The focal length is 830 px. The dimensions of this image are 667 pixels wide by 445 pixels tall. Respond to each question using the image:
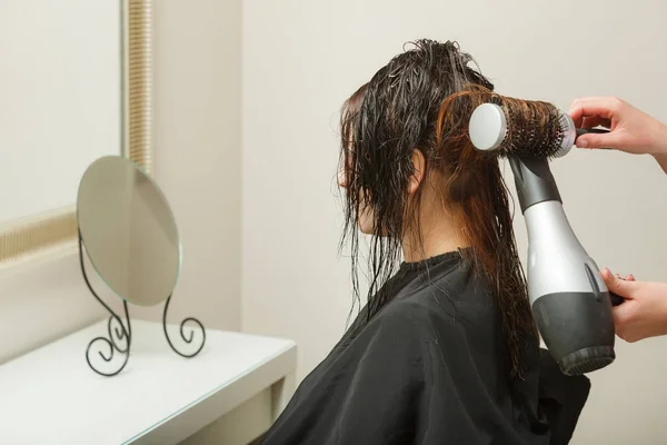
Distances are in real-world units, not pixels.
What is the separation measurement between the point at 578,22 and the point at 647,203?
19.7 inches

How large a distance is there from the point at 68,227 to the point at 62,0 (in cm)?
49

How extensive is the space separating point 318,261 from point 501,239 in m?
1.25

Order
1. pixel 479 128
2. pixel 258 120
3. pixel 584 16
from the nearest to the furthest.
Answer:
pixel 479 128 < pixel 584 16 < pixel 258 120

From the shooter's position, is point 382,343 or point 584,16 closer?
point 382,343

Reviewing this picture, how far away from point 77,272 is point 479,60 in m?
1.18

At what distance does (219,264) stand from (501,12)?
43.5 inches

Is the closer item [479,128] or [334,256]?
[479,128]

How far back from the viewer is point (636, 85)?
211 cm

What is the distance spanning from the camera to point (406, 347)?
1133mm

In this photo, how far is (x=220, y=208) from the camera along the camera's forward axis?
2.51 metres

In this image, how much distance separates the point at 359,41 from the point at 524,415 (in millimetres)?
1392

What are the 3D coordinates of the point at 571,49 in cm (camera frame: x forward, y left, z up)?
(214, -62, 45)

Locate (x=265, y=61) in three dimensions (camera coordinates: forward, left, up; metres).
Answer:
(2.49, 0.21, 0.48)

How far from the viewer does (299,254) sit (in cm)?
253

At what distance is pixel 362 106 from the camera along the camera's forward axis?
1.26 m

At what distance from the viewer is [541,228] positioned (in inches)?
37.2

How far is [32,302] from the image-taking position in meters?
1.82

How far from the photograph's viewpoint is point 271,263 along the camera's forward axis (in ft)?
8.48

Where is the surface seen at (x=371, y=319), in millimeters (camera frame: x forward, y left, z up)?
(1212, -56, -143)

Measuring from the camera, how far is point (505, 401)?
47.6 inches

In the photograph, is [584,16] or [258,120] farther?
[258,120]

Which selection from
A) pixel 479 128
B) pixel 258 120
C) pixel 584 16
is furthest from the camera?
pixel 258 120
